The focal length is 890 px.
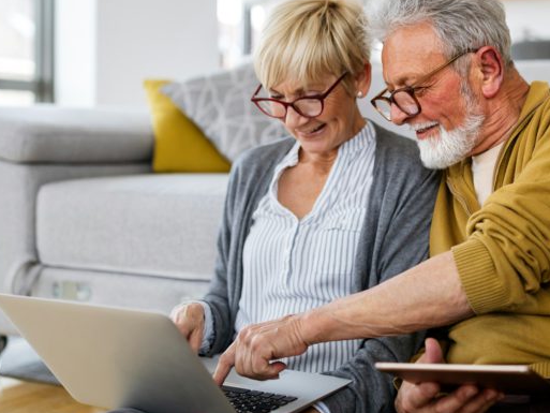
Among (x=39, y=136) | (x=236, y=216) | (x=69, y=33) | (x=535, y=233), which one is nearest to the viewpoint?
(x=535, y=233)

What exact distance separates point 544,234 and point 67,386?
0.74m

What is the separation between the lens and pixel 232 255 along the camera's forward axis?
1.53 metres

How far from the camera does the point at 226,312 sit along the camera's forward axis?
5.02 feet

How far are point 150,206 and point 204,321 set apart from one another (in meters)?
0.82

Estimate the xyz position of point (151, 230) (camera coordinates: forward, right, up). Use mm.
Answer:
(2256, -308, -59)

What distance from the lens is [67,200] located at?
2358 mm

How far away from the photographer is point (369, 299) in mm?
1189

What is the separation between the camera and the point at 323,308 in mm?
1218

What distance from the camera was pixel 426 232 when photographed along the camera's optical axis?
1.40m

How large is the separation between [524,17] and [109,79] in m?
4.03

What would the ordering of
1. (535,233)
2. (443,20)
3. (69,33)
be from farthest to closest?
(69,33) > (443,20) > (535,233)

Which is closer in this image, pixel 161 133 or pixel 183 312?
pixel 183 312

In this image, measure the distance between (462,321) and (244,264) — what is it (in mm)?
418

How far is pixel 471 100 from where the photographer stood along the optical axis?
4.32ft

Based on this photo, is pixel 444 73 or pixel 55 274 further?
pixel 55 274

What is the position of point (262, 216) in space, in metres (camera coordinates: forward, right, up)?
(1.53, -0.02, -0.02)

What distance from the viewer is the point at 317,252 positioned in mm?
1427

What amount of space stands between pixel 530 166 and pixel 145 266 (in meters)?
1.30

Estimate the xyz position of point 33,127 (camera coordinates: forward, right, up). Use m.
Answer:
(2.39, -0.63, 0.21)

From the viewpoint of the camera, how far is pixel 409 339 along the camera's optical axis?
1.37 m

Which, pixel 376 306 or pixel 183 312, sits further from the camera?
pixel 183 312

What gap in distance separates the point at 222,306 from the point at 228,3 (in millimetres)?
5357
